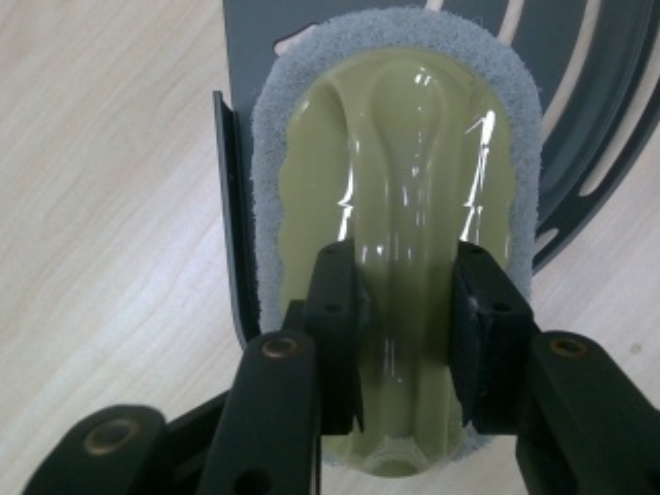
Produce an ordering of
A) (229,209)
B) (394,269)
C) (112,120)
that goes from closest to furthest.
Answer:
(394,269)
(229,209)
(112,120)

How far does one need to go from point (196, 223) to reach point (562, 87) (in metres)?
0.201

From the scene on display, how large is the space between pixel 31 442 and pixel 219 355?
0.103 m

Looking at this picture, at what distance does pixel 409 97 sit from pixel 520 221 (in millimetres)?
60

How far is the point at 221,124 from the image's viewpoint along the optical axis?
0.187m

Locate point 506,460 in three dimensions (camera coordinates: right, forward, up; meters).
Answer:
(0.098, 0.242, -0.118)

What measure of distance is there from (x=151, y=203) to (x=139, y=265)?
3.1 centimetres

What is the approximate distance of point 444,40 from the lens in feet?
0.358

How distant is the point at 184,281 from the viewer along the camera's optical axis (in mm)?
230

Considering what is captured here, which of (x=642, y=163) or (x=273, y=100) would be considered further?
(x=642, y=163)

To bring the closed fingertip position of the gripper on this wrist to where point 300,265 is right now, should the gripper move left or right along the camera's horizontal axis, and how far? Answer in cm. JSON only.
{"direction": "left", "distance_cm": 2.4}

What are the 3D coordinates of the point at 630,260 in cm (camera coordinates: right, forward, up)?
(16.5, 23.5, -0.7)

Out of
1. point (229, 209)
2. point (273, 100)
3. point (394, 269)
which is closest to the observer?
point (394, 269)

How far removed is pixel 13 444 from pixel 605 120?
0.346 meters

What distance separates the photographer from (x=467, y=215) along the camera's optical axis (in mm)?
108

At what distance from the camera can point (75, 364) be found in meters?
0.231

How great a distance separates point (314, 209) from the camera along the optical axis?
4.24 inches

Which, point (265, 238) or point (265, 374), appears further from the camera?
point (265, 238)

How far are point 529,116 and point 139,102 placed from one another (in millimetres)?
184

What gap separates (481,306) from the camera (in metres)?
0.076

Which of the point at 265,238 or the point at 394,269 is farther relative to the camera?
the point at 265,238

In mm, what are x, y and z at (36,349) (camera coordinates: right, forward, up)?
(-146, 230, -51)

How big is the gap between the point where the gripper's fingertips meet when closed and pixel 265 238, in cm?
4.1

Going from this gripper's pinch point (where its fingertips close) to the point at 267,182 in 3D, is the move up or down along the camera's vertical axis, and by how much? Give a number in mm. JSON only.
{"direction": "up", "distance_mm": 25}

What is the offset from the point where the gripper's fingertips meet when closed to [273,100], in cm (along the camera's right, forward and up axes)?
(-3.1, 0.2, 4.5)

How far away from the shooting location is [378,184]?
9.1 cm

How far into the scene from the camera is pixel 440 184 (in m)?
0.091
